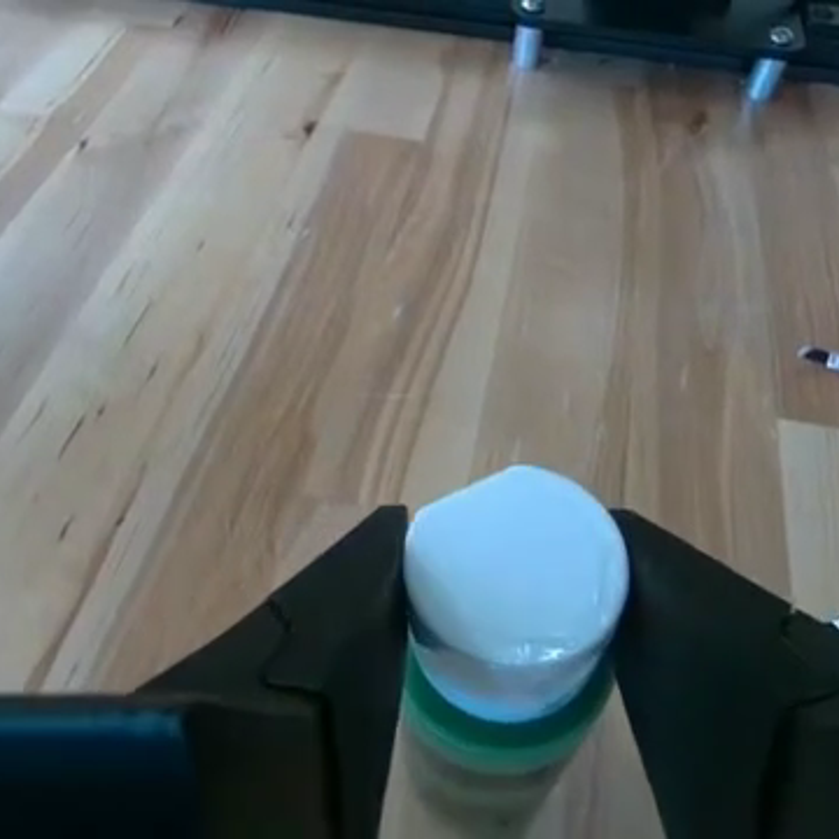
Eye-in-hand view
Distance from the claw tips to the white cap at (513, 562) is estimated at 2.1 centimeters.
